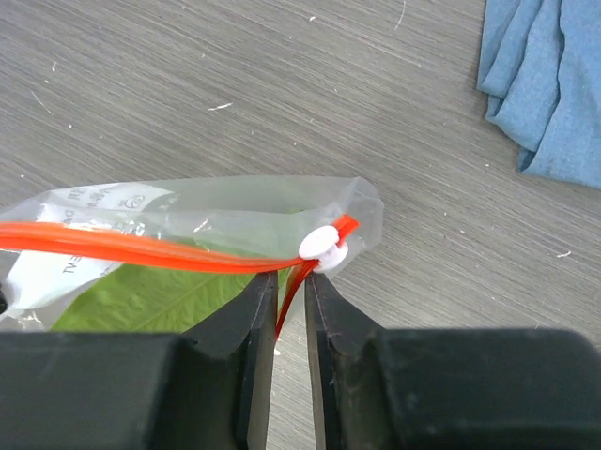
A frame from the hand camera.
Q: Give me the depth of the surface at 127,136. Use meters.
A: Around 0.368 meters.
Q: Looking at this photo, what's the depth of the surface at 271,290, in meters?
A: The surface at 271,290 sits about 0.125 meters away.
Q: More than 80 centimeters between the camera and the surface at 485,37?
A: nope
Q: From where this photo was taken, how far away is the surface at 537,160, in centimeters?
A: The depth is 30.0 centimeters.
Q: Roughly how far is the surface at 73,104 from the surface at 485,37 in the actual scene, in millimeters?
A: Around 405 millimeters, point to point.
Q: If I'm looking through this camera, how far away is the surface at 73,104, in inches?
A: Maybe 14.8 inches.
